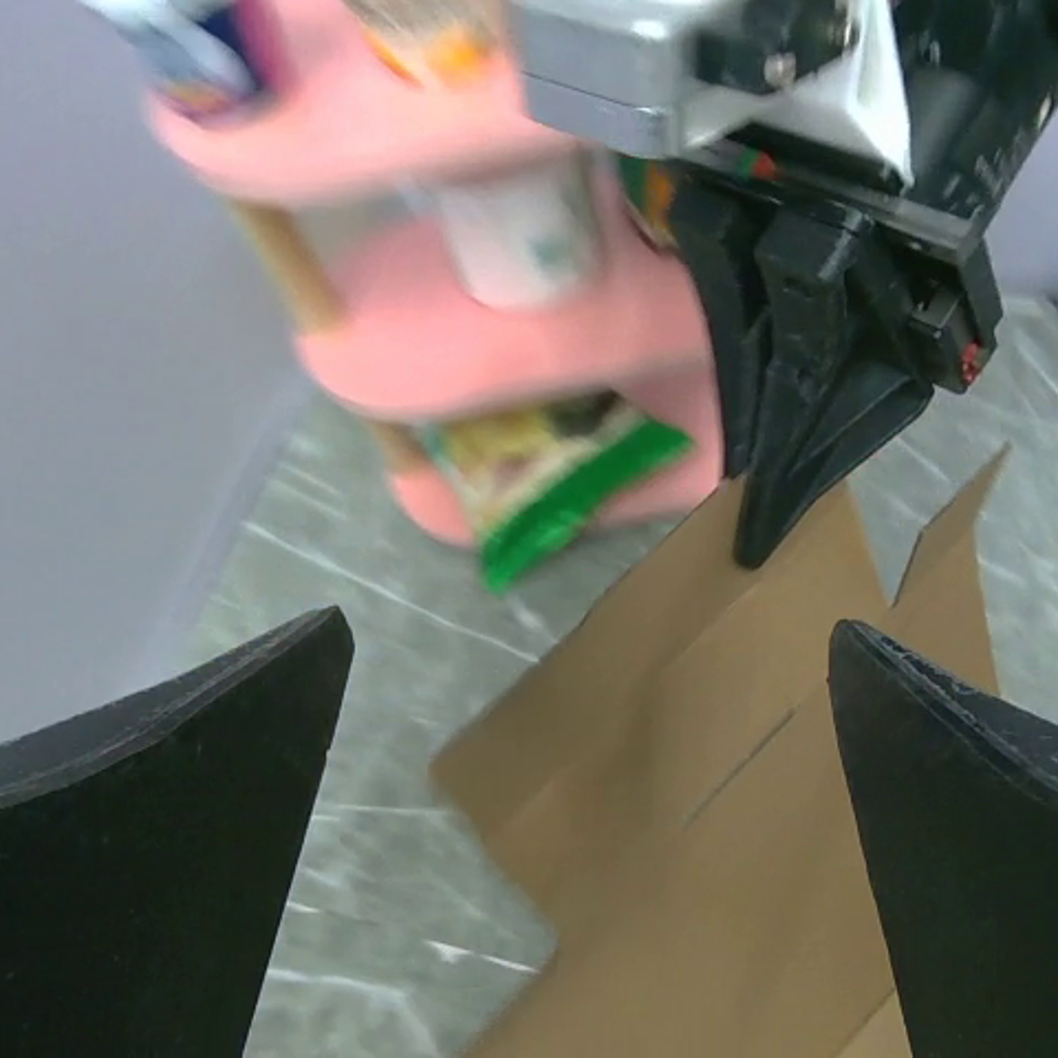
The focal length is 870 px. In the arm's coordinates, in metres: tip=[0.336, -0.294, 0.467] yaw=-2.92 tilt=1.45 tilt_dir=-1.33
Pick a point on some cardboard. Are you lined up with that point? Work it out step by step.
Cardboard: at (653, 783)
Where the gripper would land if lowered straight down: (688, 880)
Offset right in the image: about -0.007 m
Offset up in the image: about 0.023 m
Image right, in the arm's axes = (cos(yaw), sin(yaw)) = (cos(-2.92), sin(-2.92)) = (-0.976, -0.220)
Image up, in the arm's axes = (-sin(yaw), cos(yaw)) = (0.220, -0.976)
Move = offset right * image right + offset up * image up = -0.007 * (-0.976, -0.220) + 0.023 * (0.220, -0.976) = (0.012, -0.021) m
Target = tip + move = (0.336, -0.294) + (0.012, -0.021) = (0.348, -0.315) m
Distance to move = sqrt(0.012^2 + (-0.021)^2) = 0.024 m
Lined up (within 0.02 m)? 0.024 >= 0.02, so no
